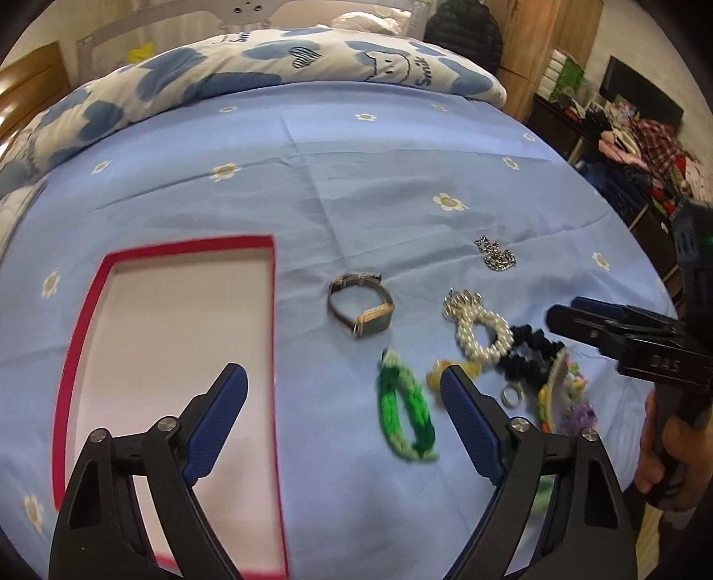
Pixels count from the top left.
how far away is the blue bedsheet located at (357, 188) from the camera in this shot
34.9 centimeters
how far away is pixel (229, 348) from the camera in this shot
21.4 centimeters
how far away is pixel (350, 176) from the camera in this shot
36.3 centimeters
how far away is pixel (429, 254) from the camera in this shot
29.7 centimeters
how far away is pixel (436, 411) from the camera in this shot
19.8 centimeters
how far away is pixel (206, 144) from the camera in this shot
40.0 centimeters
